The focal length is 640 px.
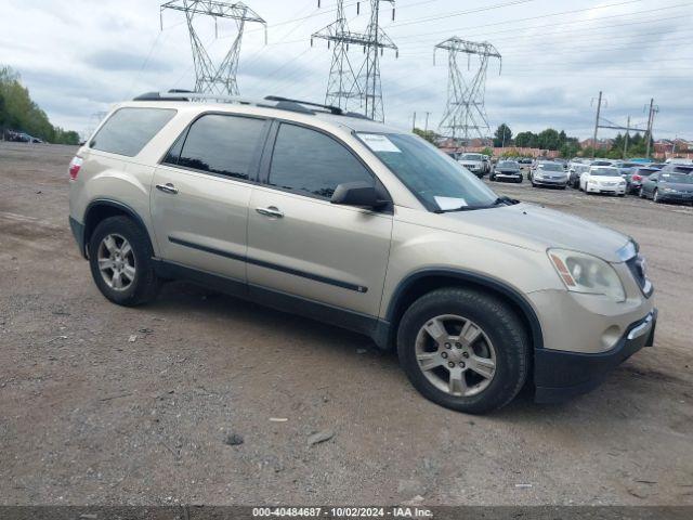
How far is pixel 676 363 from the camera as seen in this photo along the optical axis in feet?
16.6

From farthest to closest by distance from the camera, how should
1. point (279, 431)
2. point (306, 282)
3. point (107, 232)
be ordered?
point (107, 232), point (306, 282), point (279, 431)

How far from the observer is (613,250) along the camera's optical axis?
399 centimetres

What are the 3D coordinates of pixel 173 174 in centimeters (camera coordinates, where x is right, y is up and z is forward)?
(-139, 68, 517)

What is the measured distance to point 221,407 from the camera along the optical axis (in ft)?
12.6

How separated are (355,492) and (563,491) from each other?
3.42 feet

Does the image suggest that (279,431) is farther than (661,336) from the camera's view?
No

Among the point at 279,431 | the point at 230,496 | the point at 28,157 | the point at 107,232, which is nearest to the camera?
the point at 230,496

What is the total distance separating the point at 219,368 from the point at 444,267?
5.63 ft

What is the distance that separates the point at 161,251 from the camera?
17.3 ft

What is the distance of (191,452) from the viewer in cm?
333

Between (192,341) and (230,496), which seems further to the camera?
(192,341)

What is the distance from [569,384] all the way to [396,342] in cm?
114

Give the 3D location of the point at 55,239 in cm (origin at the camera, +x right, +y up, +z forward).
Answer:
(-389, 27, 862)

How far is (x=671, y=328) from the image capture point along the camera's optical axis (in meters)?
6.07

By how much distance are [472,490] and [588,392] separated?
4.22 feet

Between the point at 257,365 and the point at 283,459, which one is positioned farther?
the point at 257,365

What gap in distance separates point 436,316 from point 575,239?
983mm

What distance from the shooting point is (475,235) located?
391 cm

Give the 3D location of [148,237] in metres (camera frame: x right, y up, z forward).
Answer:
(-1.64, 0.18, 5.32)

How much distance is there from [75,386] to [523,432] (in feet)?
9.04

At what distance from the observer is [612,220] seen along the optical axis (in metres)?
16.3

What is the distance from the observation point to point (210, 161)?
5.05m
